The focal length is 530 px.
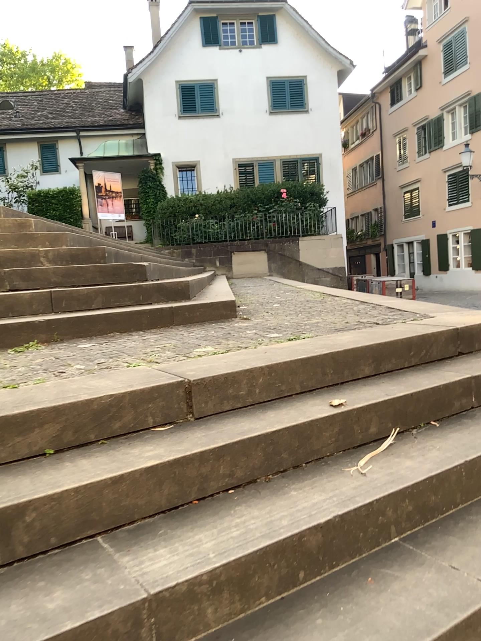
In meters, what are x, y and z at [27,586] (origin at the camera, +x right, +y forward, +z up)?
(-0.47, 1.20, -0.61)

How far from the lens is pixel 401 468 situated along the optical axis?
1707 millimetres

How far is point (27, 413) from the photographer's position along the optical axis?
1592 mm

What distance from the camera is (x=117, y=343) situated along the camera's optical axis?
107 inches

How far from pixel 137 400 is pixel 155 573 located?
2.24ft

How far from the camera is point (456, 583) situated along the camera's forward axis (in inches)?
52.3

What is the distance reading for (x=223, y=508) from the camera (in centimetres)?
151

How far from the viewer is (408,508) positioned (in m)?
1.61

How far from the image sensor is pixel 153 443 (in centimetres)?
165

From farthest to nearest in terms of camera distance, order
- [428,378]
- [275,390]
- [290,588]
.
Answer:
[428,378]
[275,390]
[290,588]

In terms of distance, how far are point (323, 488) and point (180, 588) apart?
56cm

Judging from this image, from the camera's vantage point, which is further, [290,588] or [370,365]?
[370,365]

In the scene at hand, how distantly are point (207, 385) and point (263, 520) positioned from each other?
0.62m

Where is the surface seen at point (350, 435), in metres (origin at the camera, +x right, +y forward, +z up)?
(0.40, 1.93, -0.44)

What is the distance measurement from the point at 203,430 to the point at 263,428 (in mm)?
199

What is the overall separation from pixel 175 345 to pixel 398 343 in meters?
1.05

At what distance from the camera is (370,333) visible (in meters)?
2.56

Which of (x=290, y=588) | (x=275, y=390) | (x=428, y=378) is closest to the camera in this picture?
(x=290, y=588)

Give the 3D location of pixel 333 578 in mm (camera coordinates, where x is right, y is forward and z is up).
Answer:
(245, 1395, -692)

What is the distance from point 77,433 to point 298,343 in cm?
107

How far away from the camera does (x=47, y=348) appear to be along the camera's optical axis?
266cm

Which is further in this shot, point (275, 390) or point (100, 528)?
point (275, 390)
